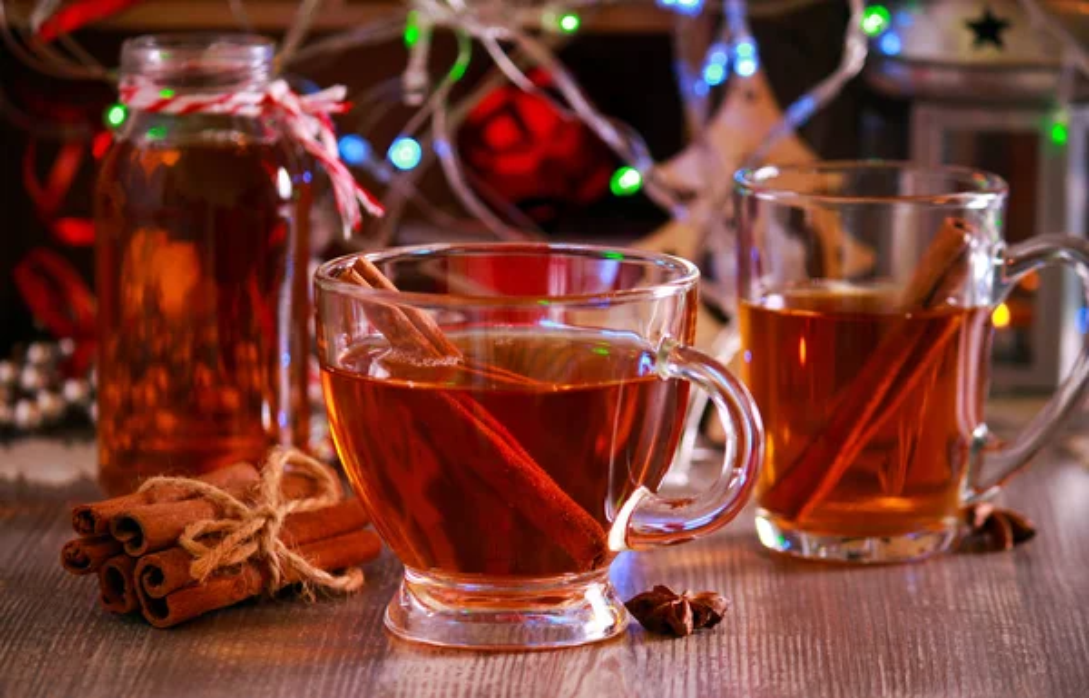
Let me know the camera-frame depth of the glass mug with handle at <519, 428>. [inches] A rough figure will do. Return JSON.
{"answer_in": 24}
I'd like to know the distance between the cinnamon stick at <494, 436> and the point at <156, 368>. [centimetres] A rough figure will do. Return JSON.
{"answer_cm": 18}
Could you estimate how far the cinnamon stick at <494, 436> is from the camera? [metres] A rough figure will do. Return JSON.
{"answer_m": 0.62}
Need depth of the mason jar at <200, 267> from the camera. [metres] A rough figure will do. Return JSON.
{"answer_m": 0.76}
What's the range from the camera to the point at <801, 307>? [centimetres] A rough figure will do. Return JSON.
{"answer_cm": 72}
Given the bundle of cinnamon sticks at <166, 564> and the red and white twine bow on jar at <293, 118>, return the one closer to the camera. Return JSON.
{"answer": "bundle of cinnamon sticks"}
